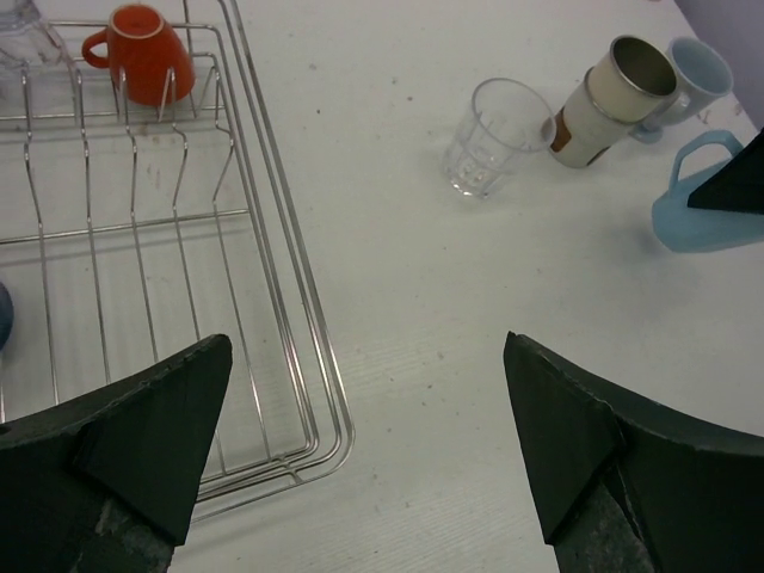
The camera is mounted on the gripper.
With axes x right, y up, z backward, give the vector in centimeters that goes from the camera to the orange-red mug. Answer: (-18.5, 18.4, -34.8)
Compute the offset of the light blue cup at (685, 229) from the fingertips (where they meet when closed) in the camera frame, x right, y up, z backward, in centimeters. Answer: (28.7, 8.1, -28.5)
